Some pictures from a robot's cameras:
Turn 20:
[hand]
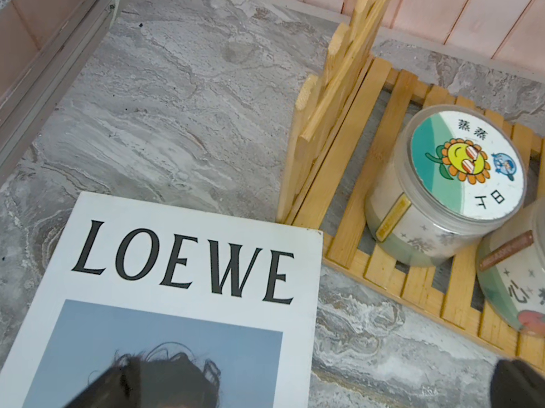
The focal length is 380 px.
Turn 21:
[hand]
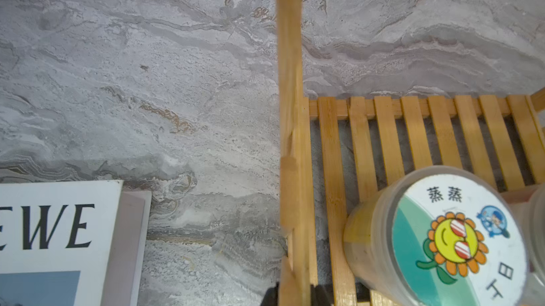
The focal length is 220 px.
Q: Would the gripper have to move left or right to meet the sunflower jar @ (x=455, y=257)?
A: right
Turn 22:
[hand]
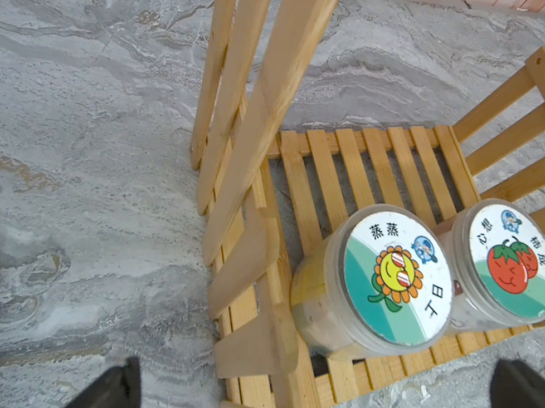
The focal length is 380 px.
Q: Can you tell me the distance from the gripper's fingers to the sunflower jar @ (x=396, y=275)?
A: ~13.8cm
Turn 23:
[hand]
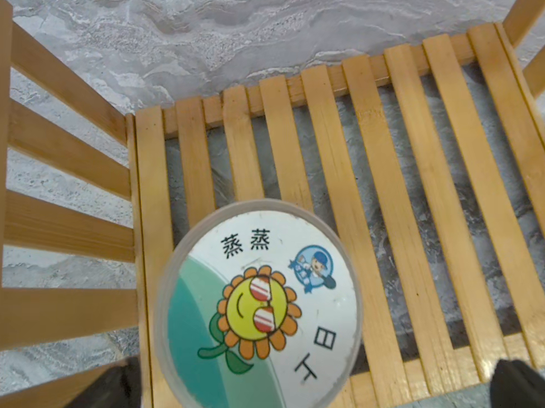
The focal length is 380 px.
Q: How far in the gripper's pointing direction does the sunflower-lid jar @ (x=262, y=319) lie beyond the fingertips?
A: ~4.1cm
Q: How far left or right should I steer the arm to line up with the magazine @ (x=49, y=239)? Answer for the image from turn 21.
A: left 19.1cm
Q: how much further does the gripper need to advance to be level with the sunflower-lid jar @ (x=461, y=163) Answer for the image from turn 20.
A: ~13.7cm
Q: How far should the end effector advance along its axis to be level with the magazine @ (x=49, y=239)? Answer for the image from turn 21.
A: ~6.9cm
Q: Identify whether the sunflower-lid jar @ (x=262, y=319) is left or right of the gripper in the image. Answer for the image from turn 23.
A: left
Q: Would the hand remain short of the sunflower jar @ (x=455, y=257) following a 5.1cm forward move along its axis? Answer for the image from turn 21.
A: nope
